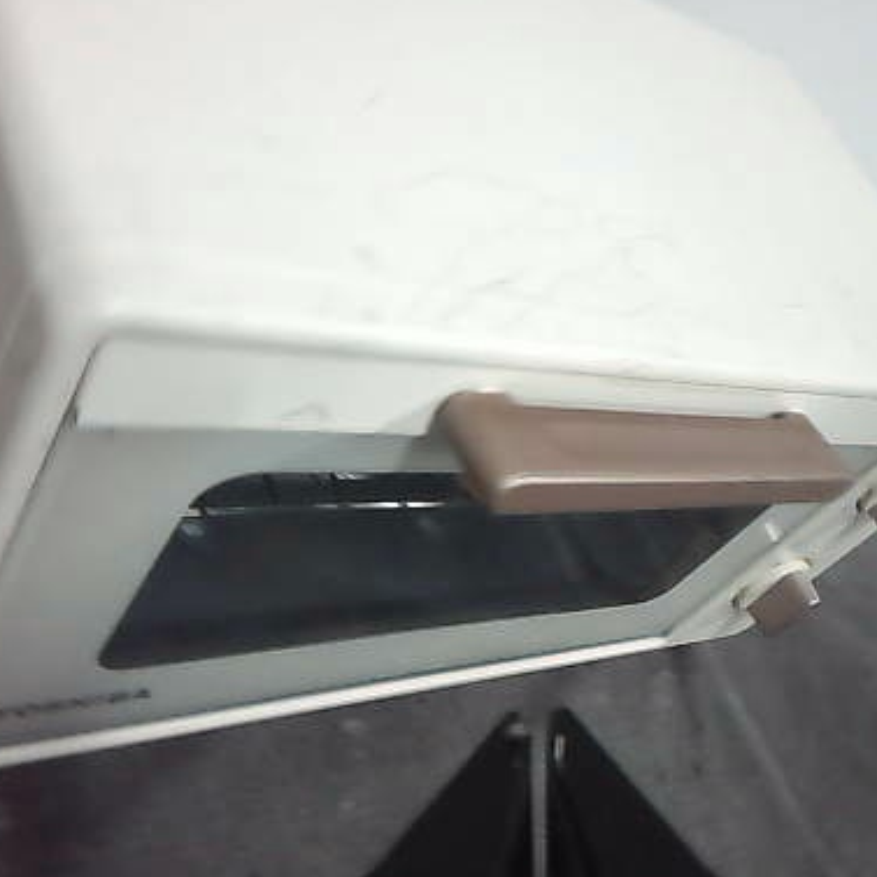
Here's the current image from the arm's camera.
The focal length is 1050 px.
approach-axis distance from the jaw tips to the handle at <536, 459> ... 10.1 cm
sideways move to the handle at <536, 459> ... left: 0.1 cm
